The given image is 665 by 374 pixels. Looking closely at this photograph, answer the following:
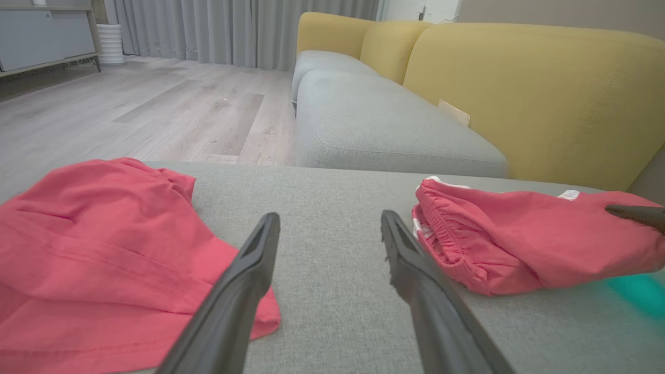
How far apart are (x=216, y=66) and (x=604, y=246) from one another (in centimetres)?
367.8

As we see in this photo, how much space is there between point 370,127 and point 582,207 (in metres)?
0.464

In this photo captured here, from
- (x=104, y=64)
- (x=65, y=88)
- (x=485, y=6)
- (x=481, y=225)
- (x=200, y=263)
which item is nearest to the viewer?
(x=200, y=263)

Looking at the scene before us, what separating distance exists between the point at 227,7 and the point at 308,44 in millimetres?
1290

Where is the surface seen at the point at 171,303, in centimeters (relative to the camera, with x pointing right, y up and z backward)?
(-11.6, -8.4, -18.0)

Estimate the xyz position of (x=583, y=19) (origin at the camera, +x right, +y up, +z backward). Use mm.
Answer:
(872, 583, -878)

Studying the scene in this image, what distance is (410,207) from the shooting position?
0.336 metres

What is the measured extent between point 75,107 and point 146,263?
196.4 centimetres

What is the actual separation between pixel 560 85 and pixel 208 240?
842 millimetres

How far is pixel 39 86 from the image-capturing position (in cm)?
172.8

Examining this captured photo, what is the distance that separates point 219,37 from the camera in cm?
319.7

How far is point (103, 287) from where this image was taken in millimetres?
169

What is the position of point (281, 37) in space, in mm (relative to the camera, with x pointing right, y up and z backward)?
(-635, 1876, -3316)

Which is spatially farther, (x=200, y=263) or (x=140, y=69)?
(x=140, y=69)

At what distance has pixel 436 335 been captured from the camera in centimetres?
6.0

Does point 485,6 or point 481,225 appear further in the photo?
point 485,6

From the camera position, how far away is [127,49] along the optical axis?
10.245 ft

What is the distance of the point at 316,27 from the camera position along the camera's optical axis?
100.19 inches

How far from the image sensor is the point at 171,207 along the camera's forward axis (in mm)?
220

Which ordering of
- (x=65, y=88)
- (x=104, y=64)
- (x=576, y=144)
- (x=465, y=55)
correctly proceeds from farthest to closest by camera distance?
(x=104, y=64) > (x=65, y=88) > (x=465, y=55) > (x=576, y=144)

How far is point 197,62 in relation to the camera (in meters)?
3.222

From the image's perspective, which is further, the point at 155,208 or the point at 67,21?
the point at 67,21

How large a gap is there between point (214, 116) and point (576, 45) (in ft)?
5.529
